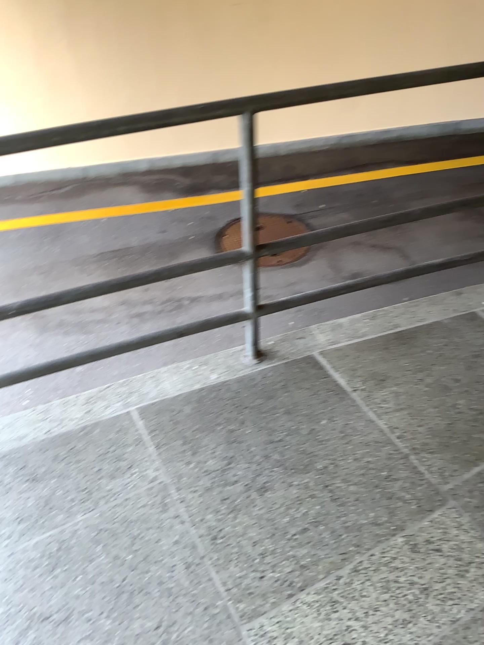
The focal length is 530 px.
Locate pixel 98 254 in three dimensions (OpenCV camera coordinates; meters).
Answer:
(-1.12, -0.48, 4.18)

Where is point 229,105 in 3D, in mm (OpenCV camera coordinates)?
(-29, -524, 1331)

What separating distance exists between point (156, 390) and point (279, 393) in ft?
1.43

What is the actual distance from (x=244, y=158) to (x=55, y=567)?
1.21m

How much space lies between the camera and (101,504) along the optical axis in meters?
1.56

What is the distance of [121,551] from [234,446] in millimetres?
454

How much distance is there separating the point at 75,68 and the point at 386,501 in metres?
4.42

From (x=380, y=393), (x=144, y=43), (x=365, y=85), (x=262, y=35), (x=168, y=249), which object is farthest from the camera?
(x=262, y=35)

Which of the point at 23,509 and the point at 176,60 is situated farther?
the point at 176,60

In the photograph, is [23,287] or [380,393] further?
[23,287]

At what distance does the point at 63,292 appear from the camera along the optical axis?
153 cm

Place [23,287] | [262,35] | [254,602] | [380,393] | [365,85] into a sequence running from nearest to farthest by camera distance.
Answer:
[254,602] < [365,85] < [380,393] < [23,287] < [262,35]

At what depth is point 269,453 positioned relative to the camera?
65.7 inches

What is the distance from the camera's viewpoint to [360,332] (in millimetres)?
2059

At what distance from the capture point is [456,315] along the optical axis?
2084mm

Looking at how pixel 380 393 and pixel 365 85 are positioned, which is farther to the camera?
pixel 380 393

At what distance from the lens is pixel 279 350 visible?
6.72 ft

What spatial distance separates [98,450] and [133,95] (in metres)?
3.97

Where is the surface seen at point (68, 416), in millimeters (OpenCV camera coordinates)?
(-581, 337, 1793)

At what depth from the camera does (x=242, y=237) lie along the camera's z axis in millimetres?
1617

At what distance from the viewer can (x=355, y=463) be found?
1.63 meters

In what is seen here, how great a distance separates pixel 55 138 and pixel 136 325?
2.21 metres

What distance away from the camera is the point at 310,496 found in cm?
155
